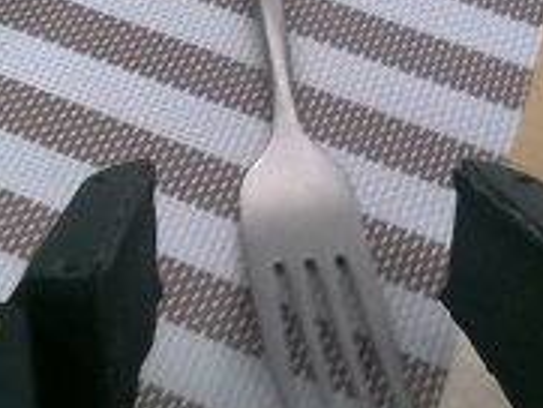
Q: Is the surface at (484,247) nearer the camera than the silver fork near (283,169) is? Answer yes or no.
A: yes
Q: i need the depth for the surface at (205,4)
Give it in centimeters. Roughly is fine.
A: ~15 centimeters
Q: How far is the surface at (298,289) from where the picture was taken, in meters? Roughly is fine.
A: ~0.12 meters
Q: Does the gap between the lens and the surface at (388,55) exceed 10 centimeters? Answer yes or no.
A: yes
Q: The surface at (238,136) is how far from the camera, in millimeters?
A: ~135 millimeters
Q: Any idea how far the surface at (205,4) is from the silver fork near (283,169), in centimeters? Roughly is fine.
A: ~4 centimeters
